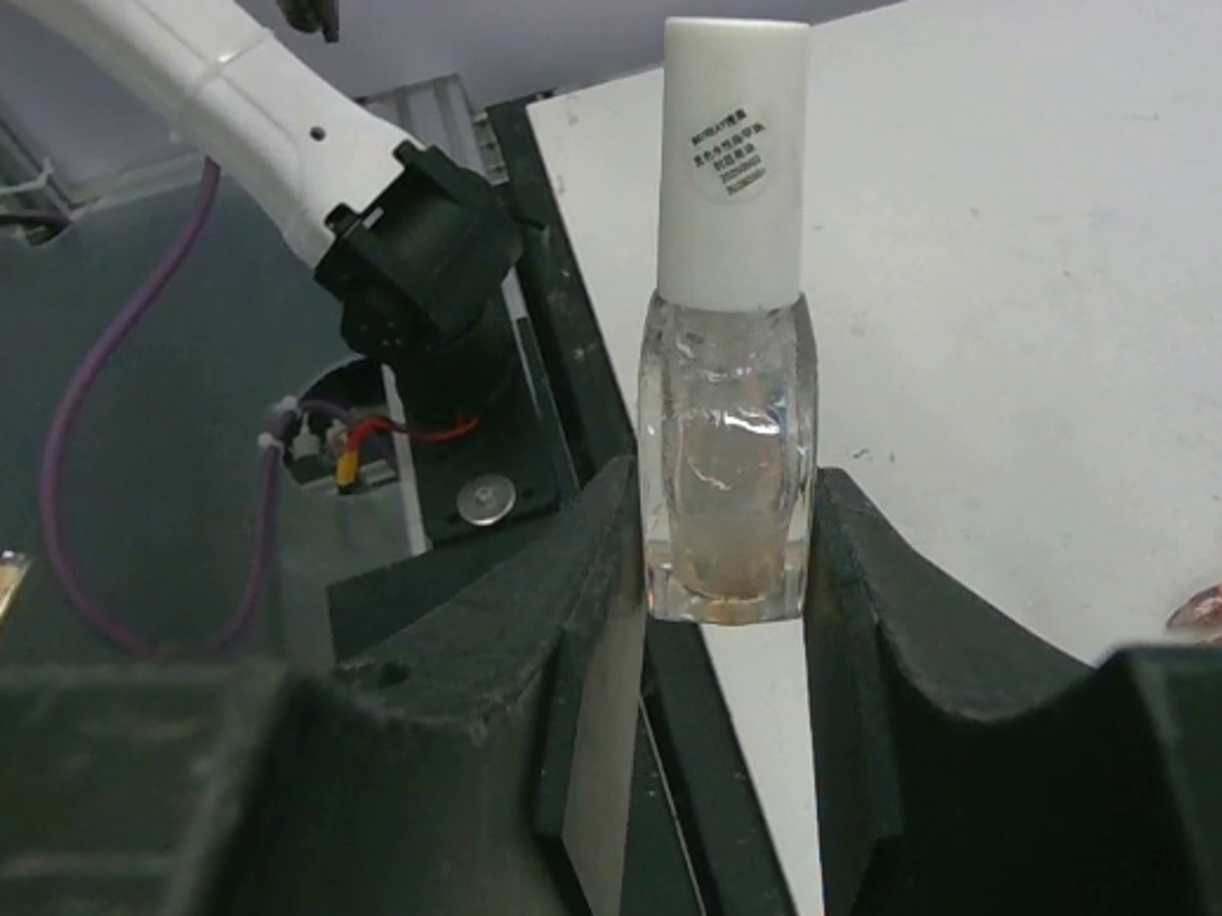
What does the bottle located at 728,337 measure across, in centimetres?
=> 1.7 cm
gripper aperture needed for the white cap located at 735,64, in centimetres?
=> 1.4 cm
I need the length of the bottle located at 728,337. Report lengths in centimetres.
=> 6.7 cm
Give me the depth of the bottle located at 728,337. Report lengths in centimetres.
=> 10.9 cm
